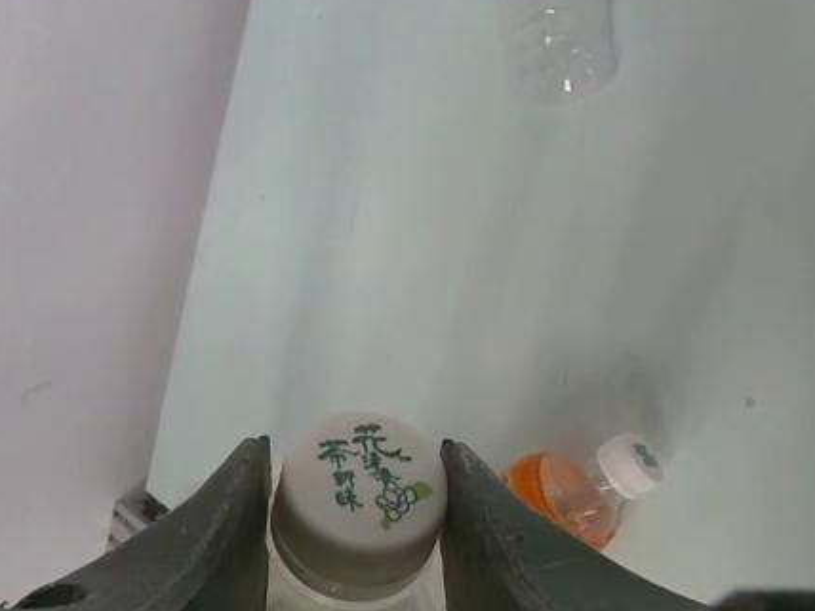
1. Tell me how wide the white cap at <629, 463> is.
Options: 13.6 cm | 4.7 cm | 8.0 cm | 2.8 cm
2.8 cm
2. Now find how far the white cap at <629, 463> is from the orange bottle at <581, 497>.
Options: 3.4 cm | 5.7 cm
3.4 cm
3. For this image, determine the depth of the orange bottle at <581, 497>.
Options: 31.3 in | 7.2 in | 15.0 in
15.0 in
